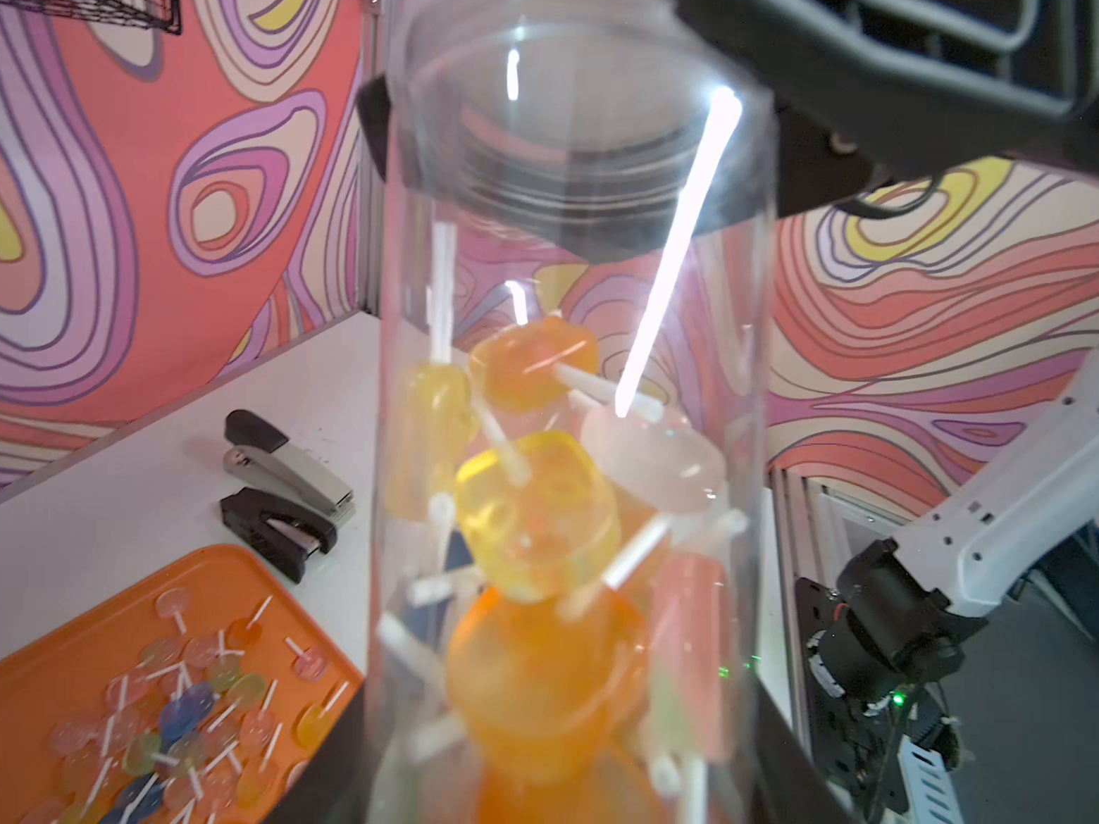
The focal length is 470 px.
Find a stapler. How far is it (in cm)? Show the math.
Location: (264, 458)
Edge pixels: (225, 433), (353, 511)
Size in the image = √((353 - 225)² + (511 - 433)²) = 150 px
True size ≈ 15.0 cm
Depth = focal length · true size / size in the image = 470 · 15.0 / 150 = 47.0 cm
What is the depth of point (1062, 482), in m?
0.306
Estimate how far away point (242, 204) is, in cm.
59.2
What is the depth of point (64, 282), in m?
0.447
